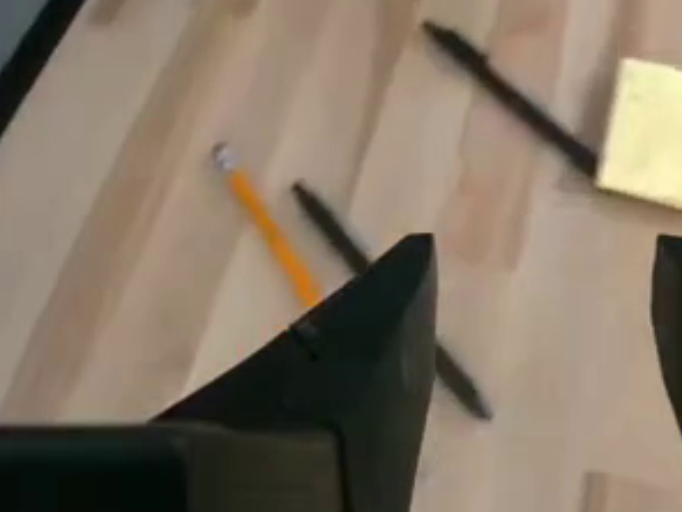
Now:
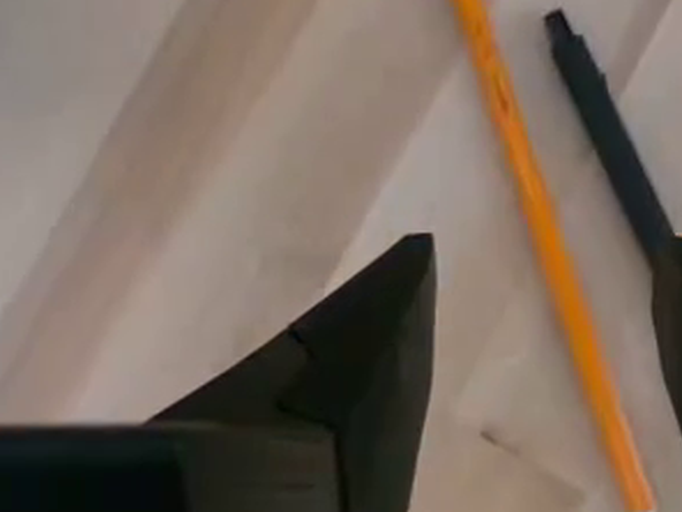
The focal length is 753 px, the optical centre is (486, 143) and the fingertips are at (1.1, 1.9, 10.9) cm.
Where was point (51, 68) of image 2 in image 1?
out of view
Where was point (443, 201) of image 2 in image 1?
[254, 301]
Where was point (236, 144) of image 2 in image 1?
[120, 305]
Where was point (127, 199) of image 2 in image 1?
[54, 355]
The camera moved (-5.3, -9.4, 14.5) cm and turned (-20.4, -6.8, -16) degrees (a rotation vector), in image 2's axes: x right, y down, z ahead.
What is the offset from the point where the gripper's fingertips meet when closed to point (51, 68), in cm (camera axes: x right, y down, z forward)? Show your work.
Same point in image 1: out of view, so can't triangulate
Estimated depth ≈ 21.3 cm
Right of the camera = (x - centre x) × depth / focal length = (51 - 486) × 21.3 / 753 = -12.3 cm
Down from the camera = (y - centre y) × depth / focal length = (68 - 143) × 21.3 / 753 = -2.1 cm
Offset = (right, down, depth) - fingertips = (-12.3, -2.1, 21.3) - (1.1, 1.9, 10.9) = (-13.4, -4.0, 10.4) cm
Would the fingertips close on that exact spot? no
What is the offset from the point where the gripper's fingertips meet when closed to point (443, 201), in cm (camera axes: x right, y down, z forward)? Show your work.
Same point in image 1: (254, 301)
Lens distortion: small
Without the rotation = (254, 301) rotated by (20.4, 6.8, 16) degrees = (352, -24)
Parallax in y = -24 - 201 = -225 px
Pixels from centre = -24 - 143 = -167 px
Depth = (focal length × move down - pixels from centre × move ahead) / parallax = (753 × (-9.4) - (-167) × 14.5) / (-225) = (-7078.2 - (-2421.5)) / (-225) = -4656.7 / (-225) = 20.7 cm
Right of the camera = (x - centre x) × depth / focal length = (443 - 486) × 20.7 / 753 = -1.2 cm
Down from the camera = (y - centre y) × depth / focal length = (201 - 143) × 20.7 / 753 = 1.6 cm
Offset = (right, down, depth) - fingertips = (-1.2, 1.6, 20.7) - (1.1, 1.9, 10.9) = (-2.3, -0.3, 9.8) cm
Would the fingertips close on that exact spot? no
